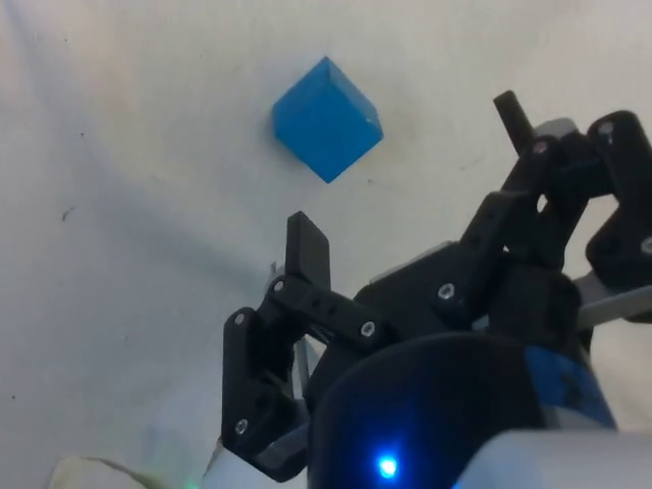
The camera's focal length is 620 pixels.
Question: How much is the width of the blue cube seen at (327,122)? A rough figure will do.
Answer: 6 centimetres.

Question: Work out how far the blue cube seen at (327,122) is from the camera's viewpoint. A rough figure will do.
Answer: 38 centimetres.

